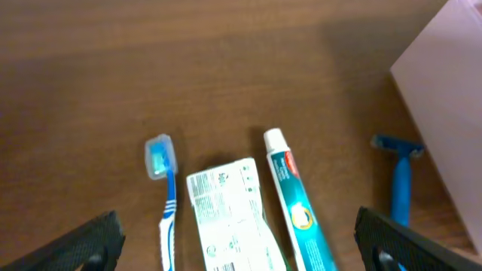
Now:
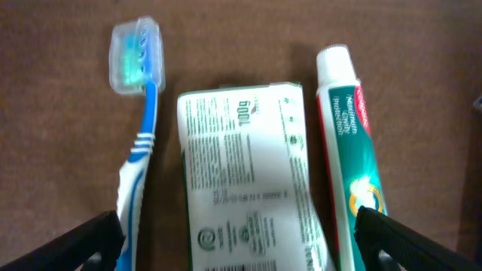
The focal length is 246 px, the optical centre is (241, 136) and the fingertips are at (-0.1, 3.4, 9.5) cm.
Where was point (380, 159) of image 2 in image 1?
[314, 190]
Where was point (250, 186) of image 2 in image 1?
[230, 219]
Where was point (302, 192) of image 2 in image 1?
[258, 217]
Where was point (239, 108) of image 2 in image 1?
[219, 177]
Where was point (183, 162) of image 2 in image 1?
[194, 212]
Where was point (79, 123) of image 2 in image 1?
[133, 199]
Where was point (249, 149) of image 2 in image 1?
[227, 199]
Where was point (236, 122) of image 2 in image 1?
[218, 185]
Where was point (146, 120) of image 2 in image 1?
[170, 192]
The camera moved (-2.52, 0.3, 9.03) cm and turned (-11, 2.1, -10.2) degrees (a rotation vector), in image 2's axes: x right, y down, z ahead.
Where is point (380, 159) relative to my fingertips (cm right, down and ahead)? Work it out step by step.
In image 1: (314, 190)
Lens distortion: small
Corrected for the turn = (314, 190) rotated by (11, -2.1, 10.2) degrees = (296, 153)
Disparity in x = 296 - 380 = -84 px
Pixels from centre = 296 - 241 = 55 px
Depth = (focal length × move right - pixels from centre × move ahead) / disparity = (246 × (-2.52) - 55 × 9.03) / (-84) = (-619.92 - 496.65) / (-84) = -1116.57 / (-84) = 13.3 cm
Right of the camera = (x - centre x) × depth / focal length = (380 - 241) × 13.3 / 246 = 7.5 cm
Down from the camera = (y - centre y) × depth / focal length = (159 - 136) × 13.3 / 246 = 1.2 cm
Offset = (right, down, depth) - fingertips = (7.5, 1.2, 13.3) - (-0.1, 3.4, 9.5) = (7.6, -2.2, 3.8) cm
Would closing now pinch that exact spot? no
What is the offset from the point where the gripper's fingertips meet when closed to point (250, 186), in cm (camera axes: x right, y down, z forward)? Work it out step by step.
In image 1: (230, 219)
Lens distortion: small
Corrected for the turn = (230, 219) rotated by (11, -2.1, 10.2) degrees = (212, 166)
Disparity in x = 212 - 250 = -38 px
Pixels from centre = 212 - 241 = -29 px
Depth = (focal length × move right - pixels from centre × move ahead) / disparity = (246 × (-2.52) - (-29) × 9.03) / (-38) = (-619.92 - (-261.87)) / (-38) = -358.05 / (-38) = 9.4 cm
Right of the camera = (x - centre x) × depth / focal length = (250 - 241) × 9.4 / 246 = 0.3 cm
Down from the camera = (y - centre y) × depth / focal length = (186 - 136) × 9.4 / 246 = 1.9 cm
Offset = (right, down, depth) - fingertips = (0.3, 1.9, 9.4) - (-0.1, 3.4, 9.5) = (0.4, -1.5, -0.1) cm
Would closing now pinch that exact spot? maybe
